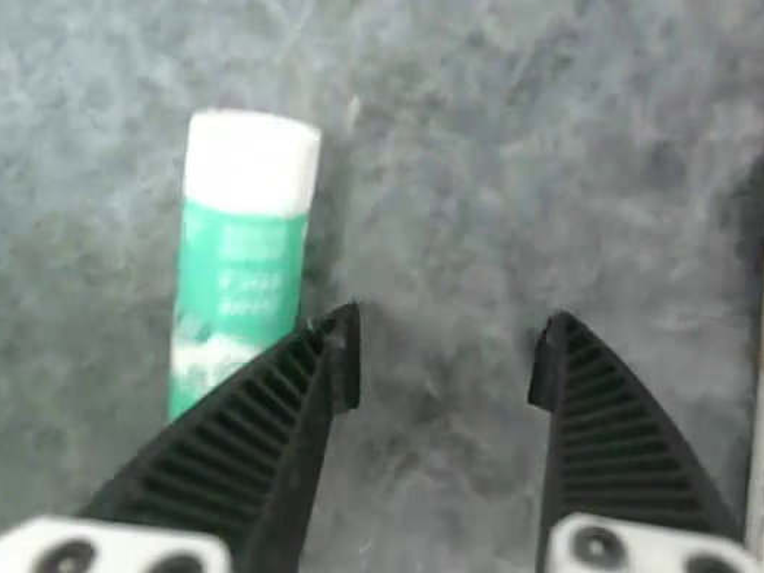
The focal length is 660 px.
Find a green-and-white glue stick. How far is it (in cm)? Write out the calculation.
Location: (250, 170)
Opposite edges: (179, 262), (301, 275)
Span in pixels = √((301 − 179)² + (275 − 262)²) = 123 px
Actual span ≈ 2.3 cm
Distance from the camera = focal length × actual span / span in pixels = 660 × 2.3 / 123 = 12.3 cm
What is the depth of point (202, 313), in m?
0.122
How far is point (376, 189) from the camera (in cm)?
13.0
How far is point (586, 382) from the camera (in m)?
0.107
